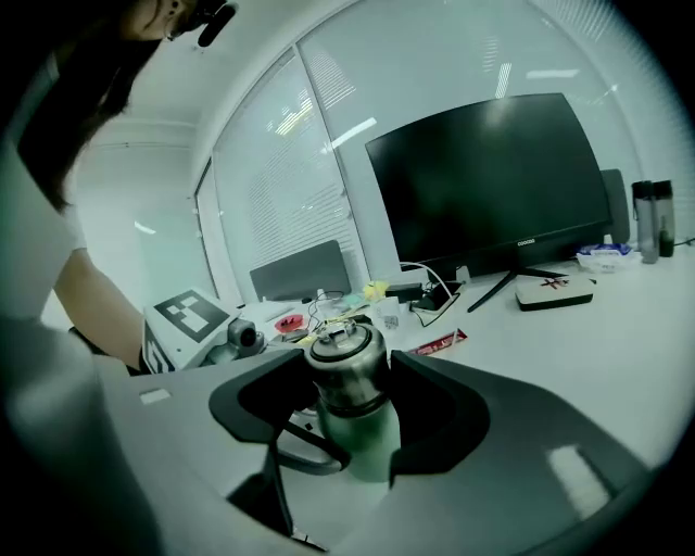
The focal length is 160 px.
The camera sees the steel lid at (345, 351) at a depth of 7.6 cm.
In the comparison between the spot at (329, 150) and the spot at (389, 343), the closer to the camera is the spot at (389, 343).
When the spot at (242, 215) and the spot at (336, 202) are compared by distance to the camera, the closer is the spot at (336, 202).
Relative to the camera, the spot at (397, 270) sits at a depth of 58.0 cm.
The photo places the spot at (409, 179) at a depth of 35.0 cm.
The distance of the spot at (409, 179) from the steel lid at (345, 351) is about 40.6 cm.
